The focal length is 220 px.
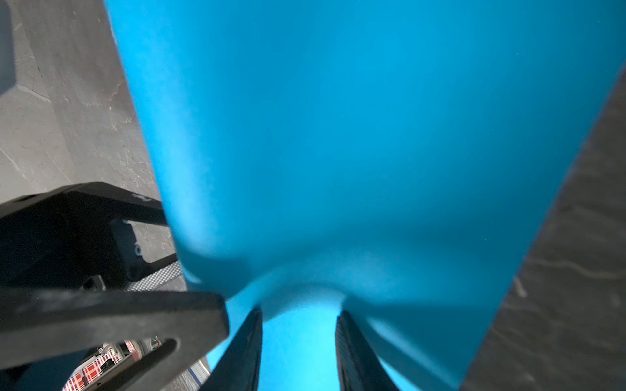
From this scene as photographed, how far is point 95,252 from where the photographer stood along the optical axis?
11.4cm

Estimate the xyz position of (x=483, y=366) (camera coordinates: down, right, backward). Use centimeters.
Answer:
(4.7, 5.5, -6.5)

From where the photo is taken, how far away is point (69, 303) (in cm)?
6.0

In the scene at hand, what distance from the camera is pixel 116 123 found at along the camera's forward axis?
7.70 inches

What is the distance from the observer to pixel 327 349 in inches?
3.57

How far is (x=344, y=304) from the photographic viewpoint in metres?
0.080

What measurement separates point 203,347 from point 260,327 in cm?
2.1

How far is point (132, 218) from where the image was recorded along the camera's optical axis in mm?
114

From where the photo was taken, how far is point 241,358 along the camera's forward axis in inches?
2.63

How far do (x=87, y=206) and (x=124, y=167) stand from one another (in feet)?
0.457

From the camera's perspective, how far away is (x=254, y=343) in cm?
7.8

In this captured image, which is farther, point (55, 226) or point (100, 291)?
point (55, 226)

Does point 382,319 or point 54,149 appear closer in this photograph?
point 382,319

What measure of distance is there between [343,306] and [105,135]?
0.280 m

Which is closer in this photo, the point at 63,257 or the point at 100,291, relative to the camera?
the point at 100,291

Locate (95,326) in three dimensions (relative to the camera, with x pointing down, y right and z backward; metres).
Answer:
(0.034, -0.056, -0.060)

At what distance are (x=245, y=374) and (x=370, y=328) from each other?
44 millimetres

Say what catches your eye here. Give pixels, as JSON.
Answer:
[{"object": "paper", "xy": [355, 135]}]
